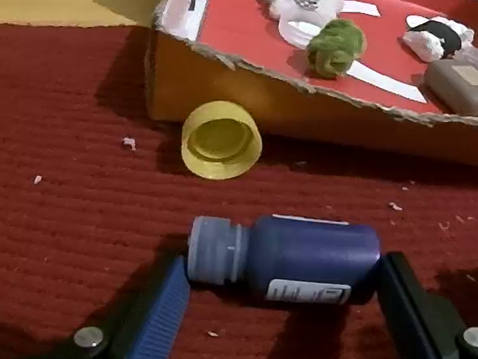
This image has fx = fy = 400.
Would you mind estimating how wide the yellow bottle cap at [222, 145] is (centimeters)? 3.0 centimeters.
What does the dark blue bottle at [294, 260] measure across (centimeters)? 2.5 centimeters.
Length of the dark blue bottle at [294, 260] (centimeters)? 5.5 centimeters.
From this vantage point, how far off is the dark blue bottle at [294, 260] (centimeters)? 10.9 centimeters.
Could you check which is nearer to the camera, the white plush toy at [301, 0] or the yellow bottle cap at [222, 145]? The yellow bottle cap.
